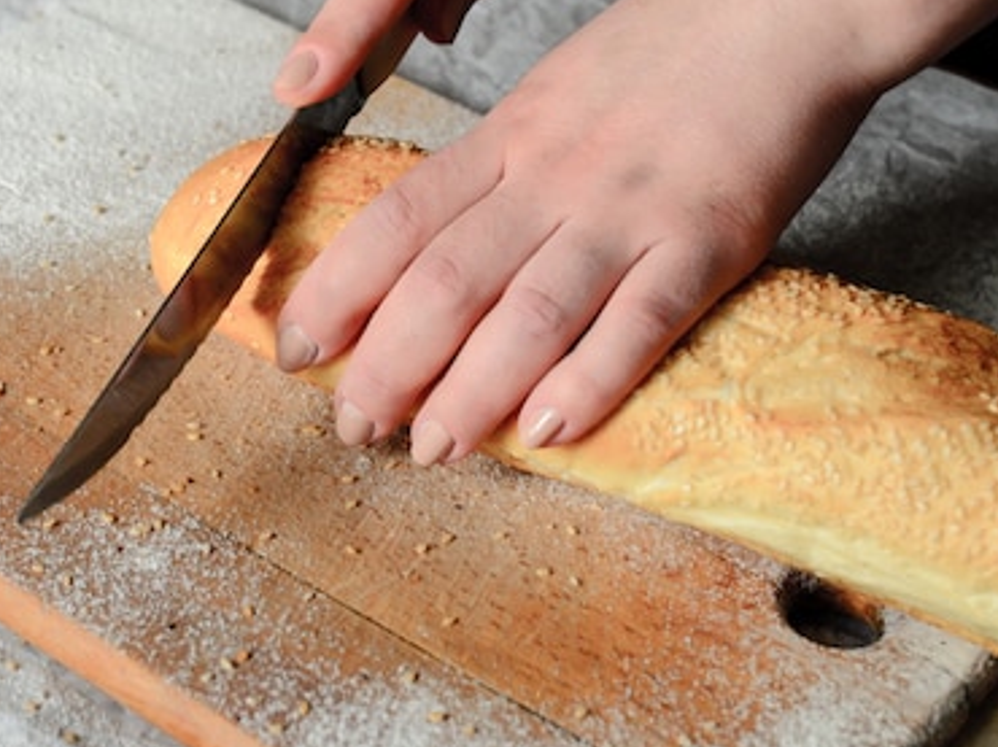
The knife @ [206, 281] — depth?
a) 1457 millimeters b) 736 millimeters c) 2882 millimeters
b
